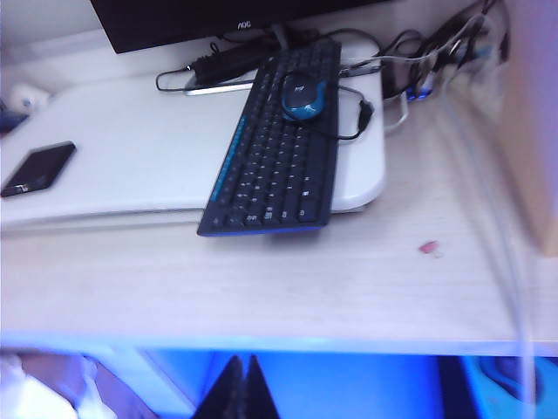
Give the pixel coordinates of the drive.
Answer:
[37,168]

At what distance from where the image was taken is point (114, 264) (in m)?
0.52

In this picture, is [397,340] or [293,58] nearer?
[397,340]

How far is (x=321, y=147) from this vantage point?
0.48 m

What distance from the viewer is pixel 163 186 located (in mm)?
531

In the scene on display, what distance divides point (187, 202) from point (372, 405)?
80.3 cm

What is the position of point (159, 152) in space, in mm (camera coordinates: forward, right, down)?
(606, -189, -85)

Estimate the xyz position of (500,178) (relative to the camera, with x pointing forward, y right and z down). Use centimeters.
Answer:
(48.2, 26.2, -3.6)

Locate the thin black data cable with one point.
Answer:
(157,82)

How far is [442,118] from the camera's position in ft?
1.98

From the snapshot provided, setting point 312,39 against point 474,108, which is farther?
point 312,39

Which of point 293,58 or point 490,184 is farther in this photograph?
point 293,58

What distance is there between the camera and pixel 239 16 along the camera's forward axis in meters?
0.68

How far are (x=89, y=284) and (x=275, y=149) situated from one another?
291 mm

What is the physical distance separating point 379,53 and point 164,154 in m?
0.40

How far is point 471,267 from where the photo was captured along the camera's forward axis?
398mm

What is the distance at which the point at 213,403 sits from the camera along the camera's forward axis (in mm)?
78

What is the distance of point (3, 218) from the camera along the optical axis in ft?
1.87

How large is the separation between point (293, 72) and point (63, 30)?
22.94 inches
